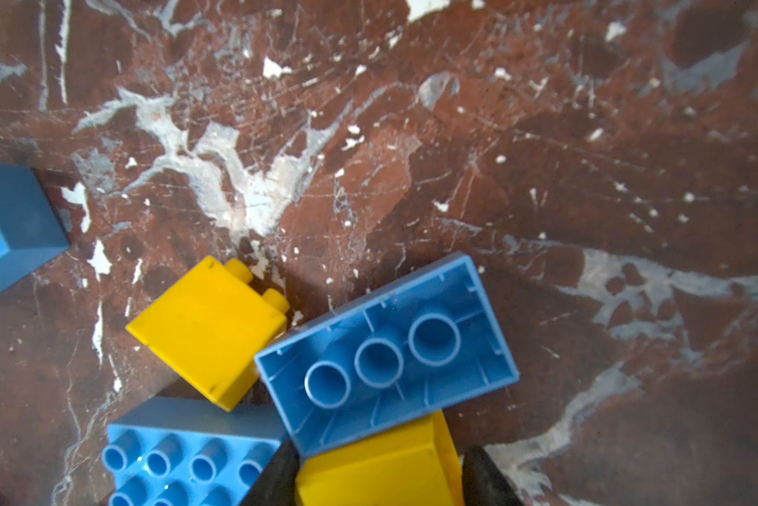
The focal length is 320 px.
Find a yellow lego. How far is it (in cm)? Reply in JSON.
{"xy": [211, 323], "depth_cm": 9.3}
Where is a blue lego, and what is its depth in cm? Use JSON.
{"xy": [406, 352], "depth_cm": 8.8}
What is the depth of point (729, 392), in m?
0.09
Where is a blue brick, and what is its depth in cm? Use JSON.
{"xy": [186, 456], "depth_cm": 10.5}
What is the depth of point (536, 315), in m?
0.10
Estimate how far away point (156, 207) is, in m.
0.12
